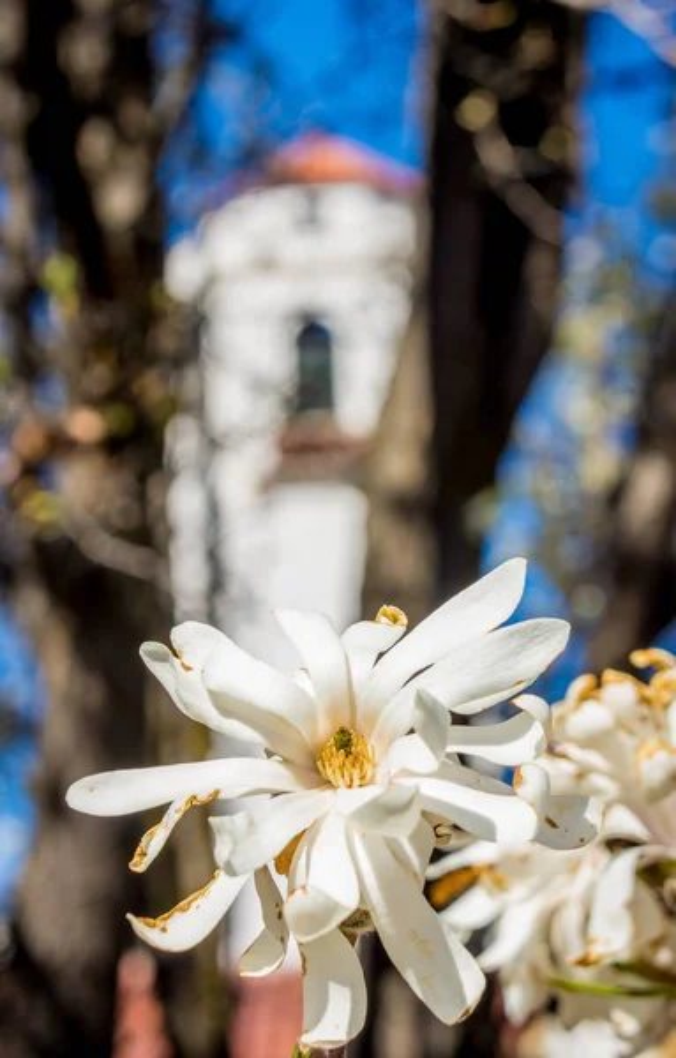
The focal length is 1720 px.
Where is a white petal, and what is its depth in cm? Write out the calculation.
Location: (184, 783)
Edges: (66, 796), (315, 771)
Apparent span = √((315 - 66)² + (796 - 771)²) = 250 px
Real span ≈ 4.7 cm
Depth = focal length × real span / apparent span = 1720 × 4.7 / 250 = 32.3 cm
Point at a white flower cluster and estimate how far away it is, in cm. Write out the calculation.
Location: (353, 789)
Edges: (159, 947), (548, 619)
Apparent span = √((548 - 159)² + (947 - 619)²) = 509 px
Real span ≈ 9.5 cm
Depth = focal length × real span / apparent span = 1720 × 9.5 / 509 = 32.1 cm
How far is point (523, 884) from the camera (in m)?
0.45
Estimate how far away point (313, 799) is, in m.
0.32
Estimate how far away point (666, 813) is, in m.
0.41
